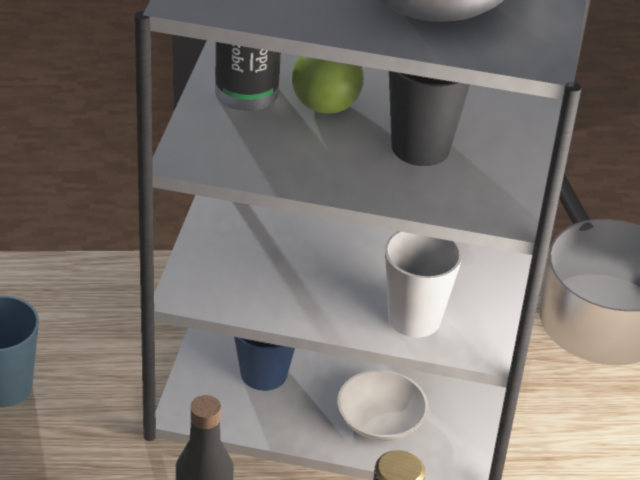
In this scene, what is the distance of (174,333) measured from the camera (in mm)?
1994

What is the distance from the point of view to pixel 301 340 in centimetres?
171.4

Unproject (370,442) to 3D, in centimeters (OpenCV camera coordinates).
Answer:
(5.8, 23.3, 185.8)

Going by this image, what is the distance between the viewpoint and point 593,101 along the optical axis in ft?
11.995

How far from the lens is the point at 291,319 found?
5.687 ft

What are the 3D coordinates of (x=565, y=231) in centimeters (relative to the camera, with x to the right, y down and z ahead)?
(31.0, -1.1, 203.8)

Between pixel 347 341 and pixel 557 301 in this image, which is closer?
pixel 347 341

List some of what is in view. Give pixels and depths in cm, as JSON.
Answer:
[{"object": "pot", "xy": [600, 279], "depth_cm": 210.8}, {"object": "bowl", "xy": [382, 405], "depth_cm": 189.7}]

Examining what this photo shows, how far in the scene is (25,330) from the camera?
1.887 m

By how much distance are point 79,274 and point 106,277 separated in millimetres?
35

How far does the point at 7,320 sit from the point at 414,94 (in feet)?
1.983

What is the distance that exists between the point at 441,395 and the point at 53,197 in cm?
156.3

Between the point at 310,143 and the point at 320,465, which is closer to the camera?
the point at 310,143

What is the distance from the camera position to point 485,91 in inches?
68.73

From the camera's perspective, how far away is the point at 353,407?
188.7 centimetres

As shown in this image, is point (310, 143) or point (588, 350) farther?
point (588, 350)

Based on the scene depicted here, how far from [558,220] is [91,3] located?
1261mm

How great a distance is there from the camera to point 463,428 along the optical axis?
1.883 m
